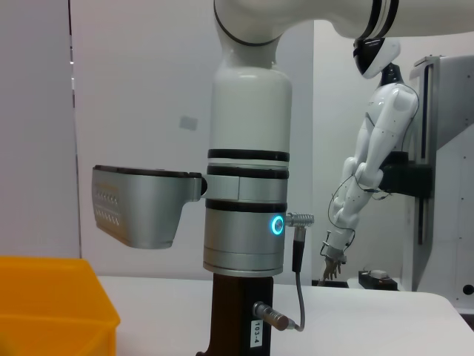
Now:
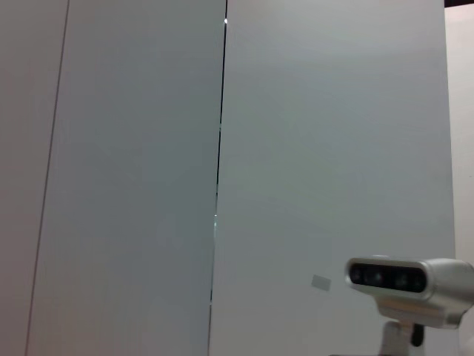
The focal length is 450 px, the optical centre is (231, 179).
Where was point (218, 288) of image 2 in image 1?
[83, 136]
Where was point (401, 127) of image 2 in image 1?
out of view
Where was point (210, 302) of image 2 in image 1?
[76, 151]
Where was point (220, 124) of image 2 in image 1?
out of view
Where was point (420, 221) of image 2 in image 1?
[282, 55]
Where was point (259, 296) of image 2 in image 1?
[127, 141]
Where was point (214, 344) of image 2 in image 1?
[84, 191]
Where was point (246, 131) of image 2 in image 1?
out of view
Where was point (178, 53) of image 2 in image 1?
out of view
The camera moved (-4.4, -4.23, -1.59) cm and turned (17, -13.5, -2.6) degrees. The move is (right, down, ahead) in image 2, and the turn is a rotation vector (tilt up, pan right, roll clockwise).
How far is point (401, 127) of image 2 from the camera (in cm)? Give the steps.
In image 1: out of view, so can't triangulate
Estimated depth ≈ 76.1 cm
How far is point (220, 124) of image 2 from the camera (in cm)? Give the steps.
In image 1: out of view, so can't triangulate
Estimated depth ≈ 89.5 cm
